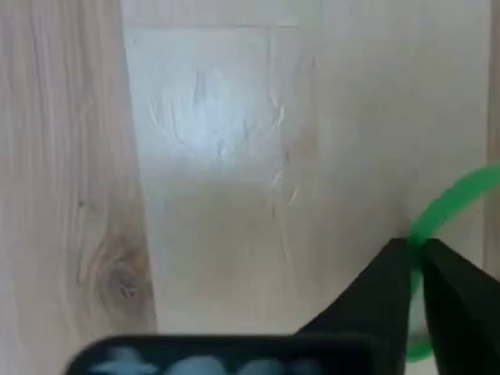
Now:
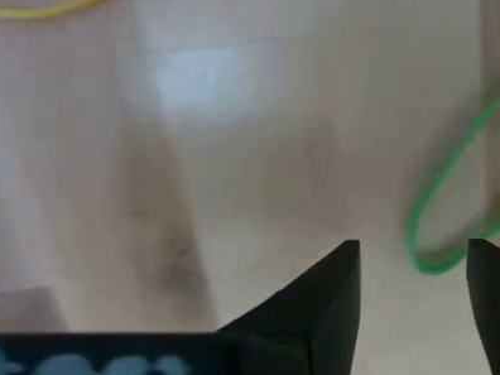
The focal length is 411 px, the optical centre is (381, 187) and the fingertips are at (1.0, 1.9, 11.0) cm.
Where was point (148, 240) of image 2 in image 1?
[92, 239]
